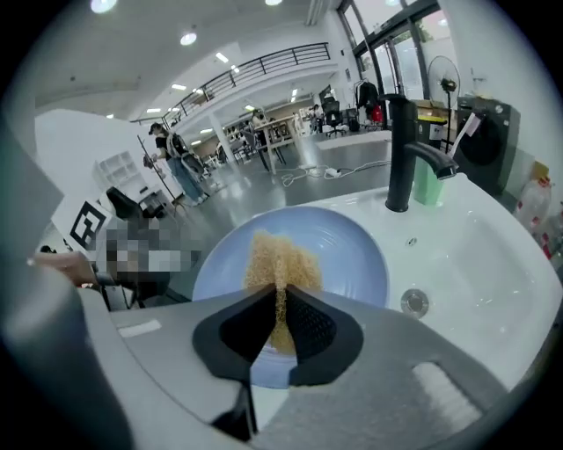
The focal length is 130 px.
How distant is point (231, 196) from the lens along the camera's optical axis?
74.94 inches

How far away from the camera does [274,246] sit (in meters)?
0.117

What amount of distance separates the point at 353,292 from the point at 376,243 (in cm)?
6.1

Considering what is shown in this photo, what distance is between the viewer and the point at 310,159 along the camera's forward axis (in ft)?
6.732

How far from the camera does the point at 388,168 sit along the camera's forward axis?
47.89 inches

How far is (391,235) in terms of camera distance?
6.83 inches

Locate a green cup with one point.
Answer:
[428,185]

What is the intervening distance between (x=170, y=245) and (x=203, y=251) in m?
0.780

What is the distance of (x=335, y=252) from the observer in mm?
174

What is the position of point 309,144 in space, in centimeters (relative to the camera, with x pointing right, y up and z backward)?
(69.2, 188.4, -302.7)

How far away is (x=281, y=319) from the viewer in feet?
0.318

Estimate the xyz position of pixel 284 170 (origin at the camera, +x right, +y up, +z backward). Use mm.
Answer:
(48, 754, -1971)

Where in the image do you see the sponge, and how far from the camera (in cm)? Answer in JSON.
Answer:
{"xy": [277, 259], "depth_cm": 11.1}

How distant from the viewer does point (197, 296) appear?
154 millimetres

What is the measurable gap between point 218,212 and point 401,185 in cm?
180.4

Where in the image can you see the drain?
(413, 301)

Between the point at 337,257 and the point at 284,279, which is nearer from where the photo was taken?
the point at 284,279

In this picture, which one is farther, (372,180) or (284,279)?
(372,180)

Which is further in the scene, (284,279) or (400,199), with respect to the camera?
(400,199)

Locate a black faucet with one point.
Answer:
[400,154]

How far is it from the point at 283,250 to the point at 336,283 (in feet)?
0.284
